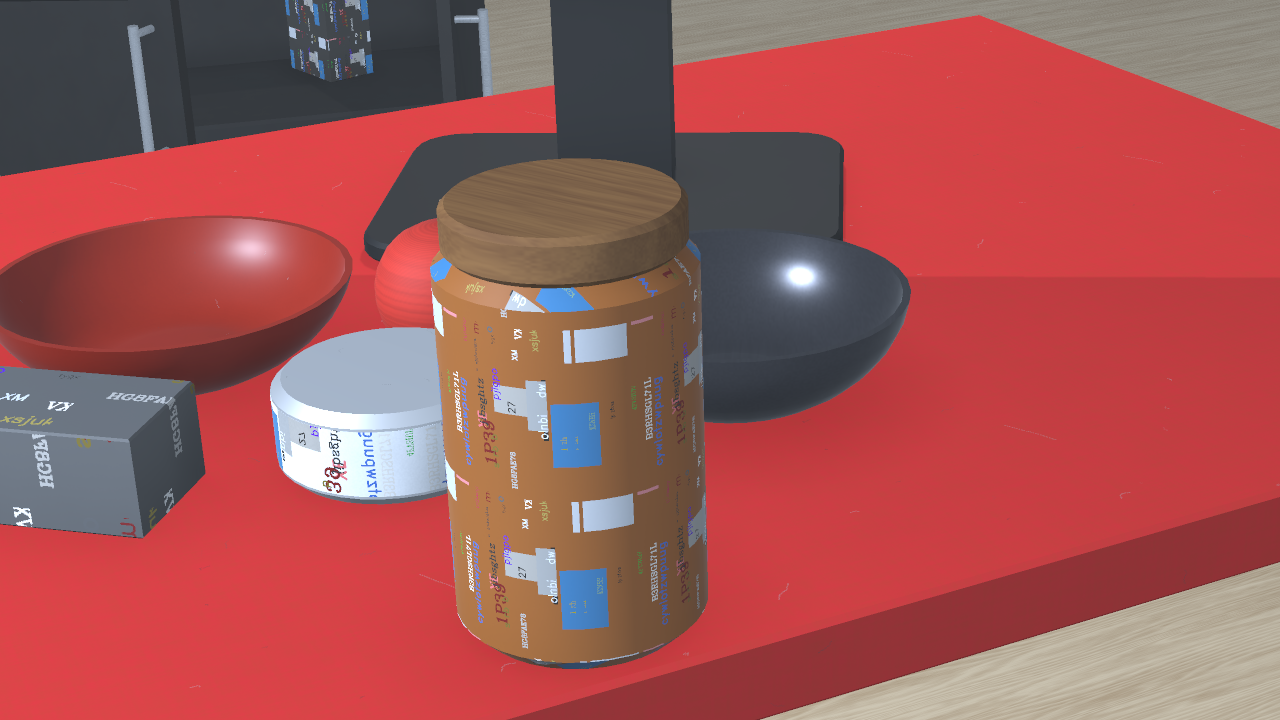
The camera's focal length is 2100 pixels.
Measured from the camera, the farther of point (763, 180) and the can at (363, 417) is point (763, 180).
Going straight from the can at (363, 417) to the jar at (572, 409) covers 15.1 cm.
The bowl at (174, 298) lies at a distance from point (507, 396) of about 34.4 cm.
